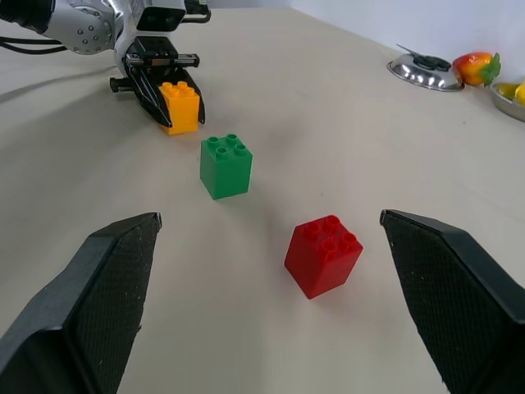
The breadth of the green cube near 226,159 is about four centimetres.
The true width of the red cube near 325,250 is five centimetres.
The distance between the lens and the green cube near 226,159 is twenty-four centimetres.
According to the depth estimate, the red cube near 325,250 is nineteen centimetres from the camera.
